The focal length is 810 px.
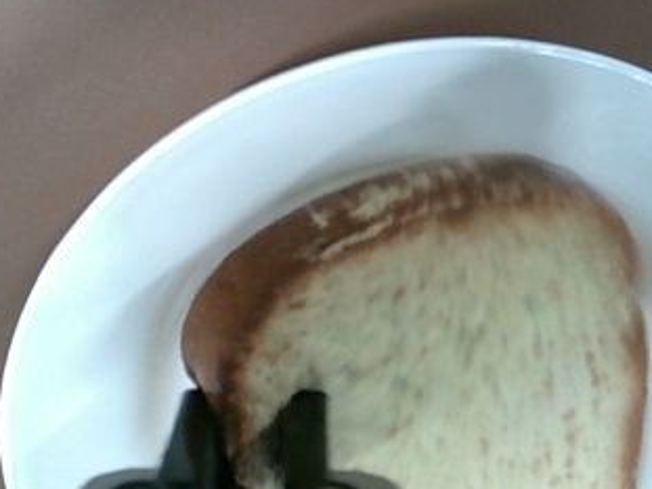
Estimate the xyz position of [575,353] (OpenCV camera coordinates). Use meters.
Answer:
(0.054, 0.023, 0.181)

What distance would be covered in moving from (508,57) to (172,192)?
85 mm

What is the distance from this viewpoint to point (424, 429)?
17.0cm

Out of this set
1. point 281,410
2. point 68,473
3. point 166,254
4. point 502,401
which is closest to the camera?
point 281,410

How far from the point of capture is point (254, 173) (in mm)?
198

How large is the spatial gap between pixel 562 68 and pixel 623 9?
3.9 centimetres

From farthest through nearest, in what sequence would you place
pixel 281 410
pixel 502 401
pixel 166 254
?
pixel 166 254, pixel 502 401, pixel 281 410

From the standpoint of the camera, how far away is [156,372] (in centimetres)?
23.0

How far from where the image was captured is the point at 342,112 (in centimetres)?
18.9

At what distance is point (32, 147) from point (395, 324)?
10.9cm

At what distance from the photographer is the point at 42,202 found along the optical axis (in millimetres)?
215

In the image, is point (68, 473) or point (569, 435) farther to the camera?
point (68, 473)

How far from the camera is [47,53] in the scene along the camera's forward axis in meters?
0.196

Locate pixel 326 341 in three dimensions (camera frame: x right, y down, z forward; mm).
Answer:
(0, 18, 155)

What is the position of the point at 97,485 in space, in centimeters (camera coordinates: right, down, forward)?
(-3.5, 3.7, 13.0)

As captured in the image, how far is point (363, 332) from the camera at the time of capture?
158mm

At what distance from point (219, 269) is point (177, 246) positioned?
50mm

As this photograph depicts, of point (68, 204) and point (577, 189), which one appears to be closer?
point (577, 189)

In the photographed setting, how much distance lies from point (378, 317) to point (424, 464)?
3.6 centimetres

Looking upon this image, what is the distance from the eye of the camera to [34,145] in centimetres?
20.7

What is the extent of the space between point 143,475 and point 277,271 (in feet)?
0.136

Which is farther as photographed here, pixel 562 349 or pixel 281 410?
pixel 562 349

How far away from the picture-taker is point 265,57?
0.662 feet
